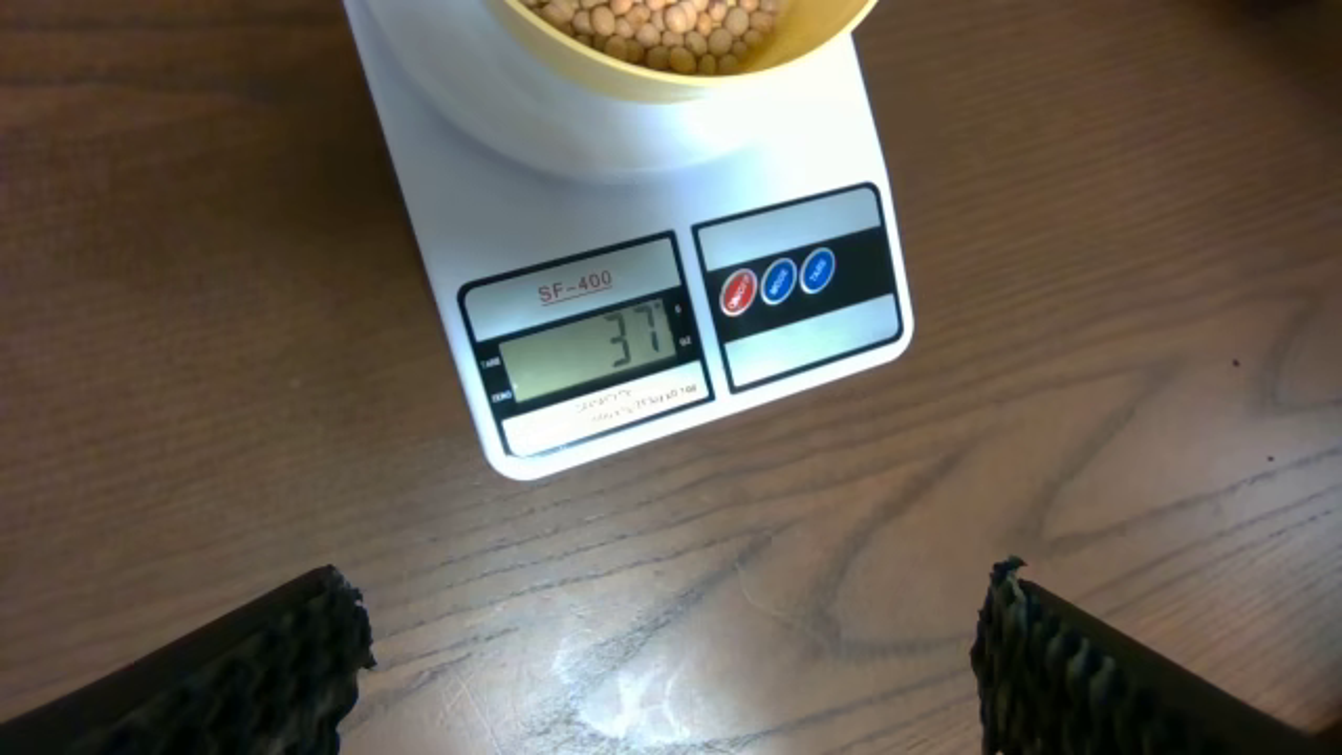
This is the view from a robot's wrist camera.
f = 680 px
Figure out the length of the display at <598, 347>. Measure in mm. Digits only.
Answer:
50
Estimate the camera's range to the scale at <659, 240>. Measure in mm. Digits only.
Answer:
209
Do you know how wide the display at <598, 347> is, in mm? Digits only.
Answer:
18
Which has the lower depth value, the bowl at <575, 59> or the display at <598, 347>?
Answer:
bowl
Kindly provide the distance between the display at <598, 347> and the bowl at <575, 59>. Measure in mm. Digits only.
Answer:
85
